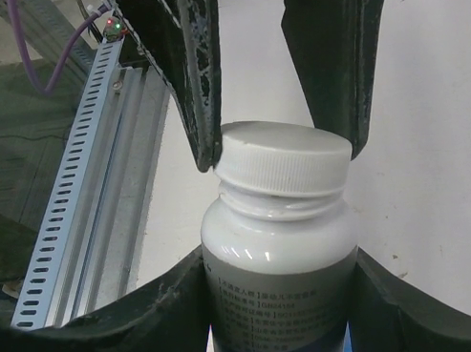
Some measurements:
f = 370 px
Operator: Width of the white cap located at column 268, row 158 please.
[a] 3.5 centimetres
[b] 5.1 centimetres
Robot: a
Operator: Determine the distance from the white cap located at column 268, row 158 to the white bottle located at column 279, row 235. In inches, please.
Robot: 0.8 inches
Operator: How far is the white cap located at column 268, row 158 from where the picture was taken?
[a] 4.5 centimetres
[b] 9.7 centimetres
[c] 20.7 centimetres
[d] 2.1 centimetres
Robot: b
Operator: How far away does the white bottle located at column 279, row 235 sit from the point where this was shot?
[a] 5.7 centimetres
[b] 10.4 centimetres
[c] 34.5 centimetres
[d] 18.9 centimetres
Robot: b
